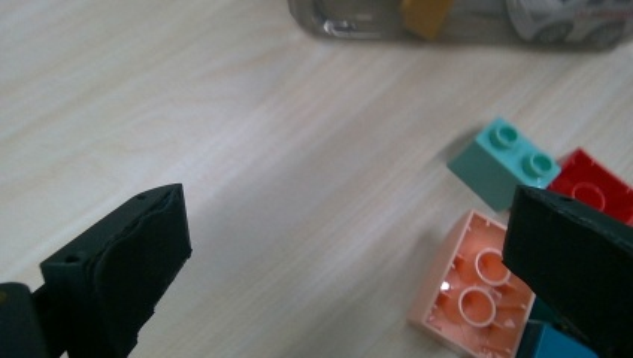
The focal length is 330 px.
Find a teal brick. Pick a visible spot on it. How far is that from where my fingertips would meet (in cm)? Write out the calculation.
Where the fingertips would meet: at (343, 200), depth ≈ 11.4 cm
Teal brick: at (499, 163), depth ≈ 12.9 cm
Forward = object depth - fingertip depth = 12.9 - 11.4 = 1.5 cm
Right of the fingertips ≈ 6.3 cm
Down from the fingertips ≈ -1.4 cm
Total distance = √(forward² + right² + down²) = √(1.5² + 6.3² + (-1.4)²) = 6.6 cm
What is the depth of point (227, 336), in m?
0.130
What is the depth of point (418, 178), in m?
0.155
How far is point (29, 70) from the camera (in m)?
0.173
